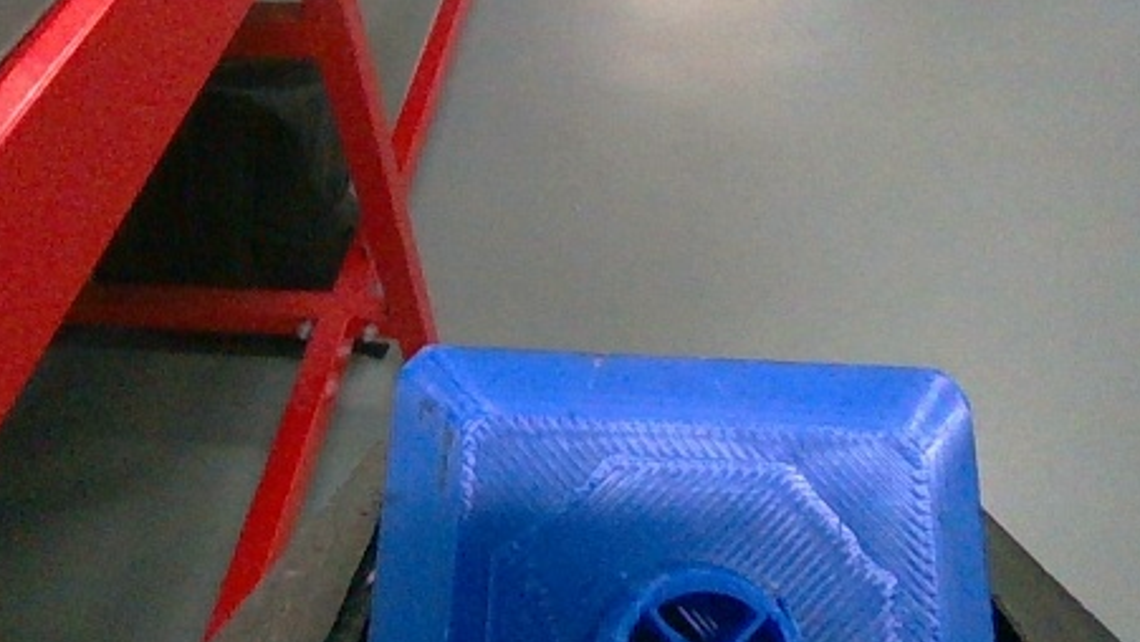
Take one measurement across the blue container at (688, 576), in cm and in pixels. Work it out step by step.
Physical size ≈ 4.2 cm
Edges: (377, 576), (984, 576)
Apparent size = 984 − 377 = 607 px
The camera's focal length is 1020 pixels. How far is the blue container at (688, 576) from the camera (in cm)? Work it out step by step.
Distance = focal length × physical size / apparent size = 1020 × 4.2 / 607 = 7.1 cm
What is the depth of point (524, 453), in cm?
6.7
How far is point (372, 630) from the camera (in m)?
0.071
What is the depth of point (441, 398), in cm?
7.1
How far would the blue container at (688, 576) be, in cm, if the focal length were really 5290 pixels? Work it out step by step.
Distance = focal length × physical size / apparent size = 5290 × 4.2 / 607 = 36.6 cm
